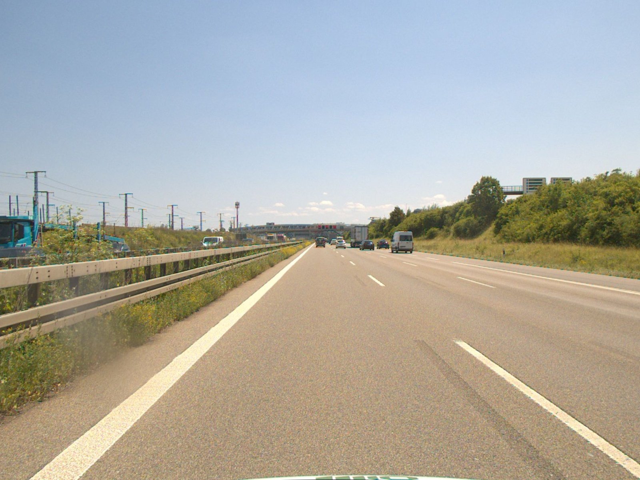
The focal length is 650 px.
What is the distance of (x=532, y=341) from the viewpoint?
9.88 meters

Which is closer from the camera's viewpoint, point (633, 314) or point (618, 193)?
point (633, 314)

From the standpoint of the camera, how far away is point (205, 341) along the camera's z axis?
9662 millimetres

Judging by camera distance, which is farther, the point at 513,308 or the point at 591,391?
the point at 513,308

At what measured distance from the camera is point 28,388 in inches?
239

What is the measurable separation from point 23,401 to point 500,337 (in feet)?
23.2

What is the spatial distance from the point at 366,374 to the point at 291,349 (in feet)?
6.29

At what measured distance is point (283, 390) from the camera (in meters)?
6.56

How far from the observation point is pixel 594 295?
18157 mm

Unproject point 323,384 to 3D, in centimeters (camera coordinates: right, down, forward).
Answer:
(3, 146, 689)

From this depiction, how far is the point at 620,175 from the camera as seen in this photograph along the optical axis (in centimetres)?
5887

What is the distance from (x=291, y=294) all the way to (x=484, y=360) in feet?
33.0

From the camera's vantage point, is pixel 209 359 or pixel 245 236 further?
pixel 245 236

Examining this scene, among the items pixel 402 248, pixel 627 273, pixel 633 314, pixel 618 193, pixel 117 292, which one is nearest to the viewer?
pixel 117 292

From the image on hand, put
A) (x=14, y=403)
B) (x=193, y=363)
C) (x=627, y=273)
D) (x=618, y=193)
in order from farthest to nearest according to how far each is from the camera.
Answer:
(x=618, y=193)
(x=627, y=273)
(x=193, y=363)
(x=14, y=403)

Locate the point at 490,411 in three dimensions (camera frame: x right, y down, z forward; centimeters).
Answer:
(152, 146, 574)

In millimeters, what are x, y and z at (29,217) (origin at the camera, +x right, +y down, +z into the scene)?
(-14775, -1073, 33148)

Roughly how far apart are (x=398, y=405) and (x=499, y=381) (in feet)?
5.60

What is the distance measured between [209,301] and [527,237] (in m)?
52.5

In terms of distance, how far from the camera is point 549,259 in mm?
41983

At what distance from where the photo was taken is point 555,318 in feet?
41.7

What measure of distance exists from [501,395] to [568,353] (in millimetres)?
2820

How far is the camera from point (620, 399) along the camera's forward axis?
20.5 feet
